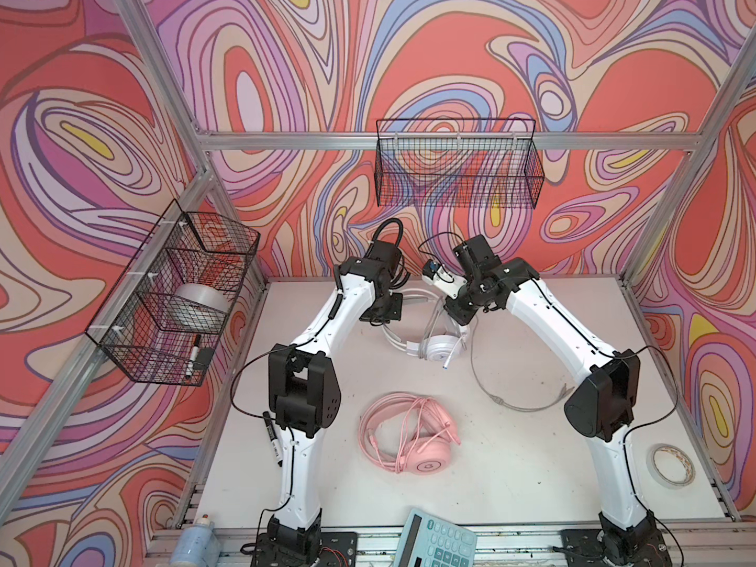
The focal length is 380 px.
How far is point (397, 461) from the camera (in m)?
0.802
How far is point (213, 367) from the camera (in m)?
1.000
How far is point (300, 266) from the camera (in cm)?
124.2
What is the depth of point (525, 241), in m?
1.197
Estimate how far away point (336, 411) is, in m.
0.617
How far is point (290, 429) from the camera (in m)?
0.581
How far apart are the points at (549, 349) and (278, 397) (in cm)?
42.6
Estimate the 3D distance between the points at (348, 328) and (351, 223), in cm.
57.9
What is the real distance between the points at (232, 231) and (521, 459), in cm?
83.4
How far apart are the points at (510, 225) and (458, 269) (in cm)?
47.3
